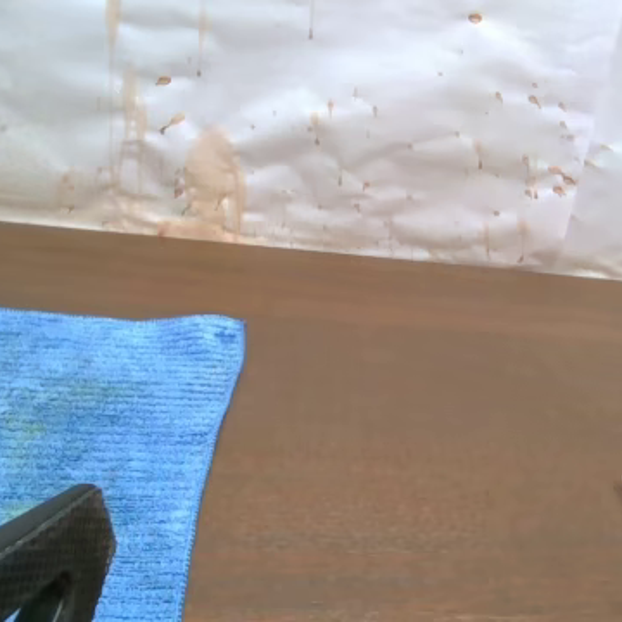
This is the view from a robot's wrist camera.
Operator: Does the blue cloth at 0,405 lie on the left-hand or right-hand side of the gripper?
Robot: left
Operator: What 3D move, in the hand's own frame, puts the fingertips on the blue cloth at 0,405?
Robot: left: 0.242 m, down: 0.133 m, forward: 0.199 m
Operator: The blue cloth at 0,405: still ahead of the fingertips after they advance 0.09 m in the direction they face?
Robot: yes
